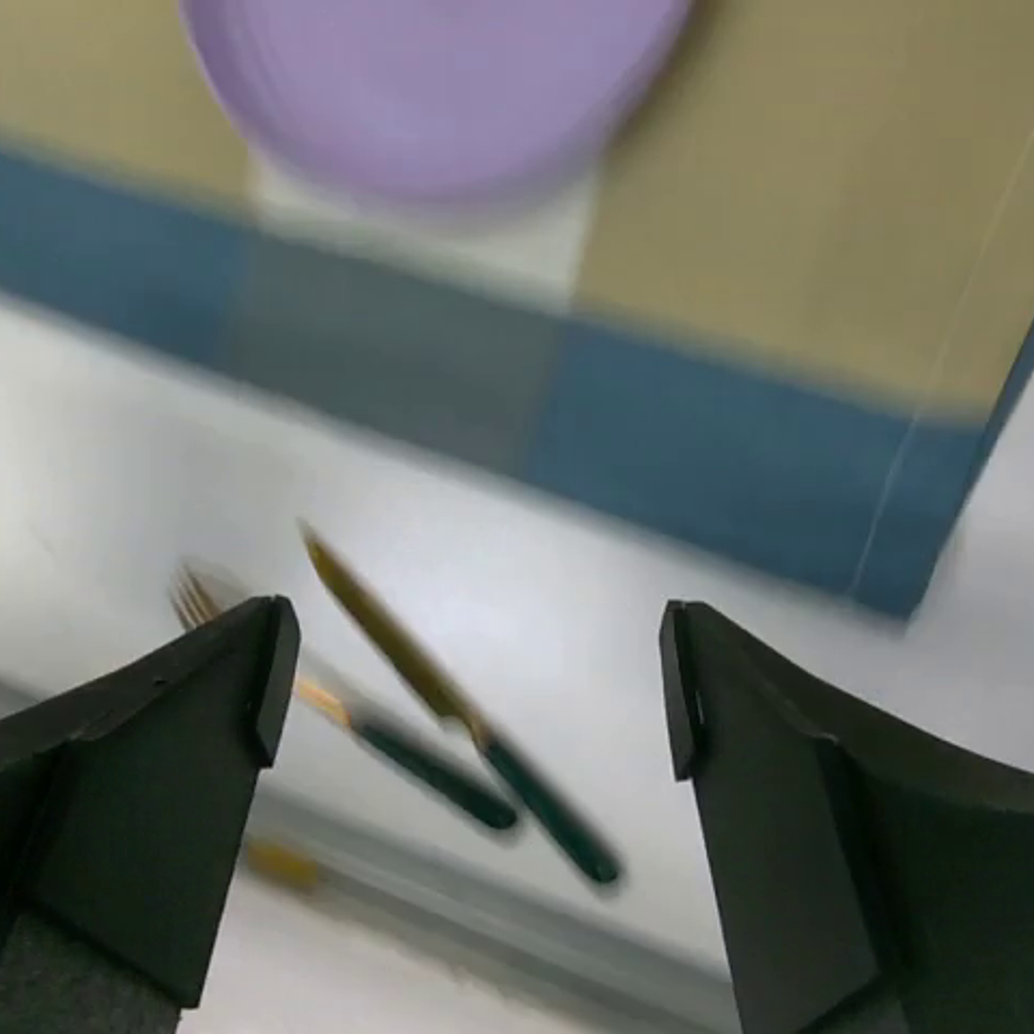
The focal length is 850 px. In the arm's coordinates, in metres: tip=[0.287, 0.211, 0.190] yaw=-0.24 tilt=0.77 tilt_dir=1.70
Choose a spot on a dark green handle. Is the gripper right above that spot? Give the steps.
Dark green handle: at (567, 828)
Where the gripper would land: (645, 492)
Offset right in the image: about -0.030 m
Offset up in the image: about -0.141 m
Image right, in the arm's axes = (cos(yaw), sin(yaw)) = (cos(-0.24), sin(-0.24)) = (0.971, -0.238)
Image up, in the arm's axes = (-sin(yaw), cos(yaw)) = (0.238, 0.971)
Move = offset right * image right + offset up * image up = -0.030 * (0.971, -0.238) + (-0.141) * (0.238, 0.971) = (-0.063, -0.130) m
Goal = tip + move = (0.287, 0.211) + (-0.063, -0.130) = (0.224, 0.081) m
Distance to move = sqrt((-0.063)^2 + (-0.130)^2) = 0.144 m
Lined up (within 0.02 m)? 0.144 >= 0.02, so no
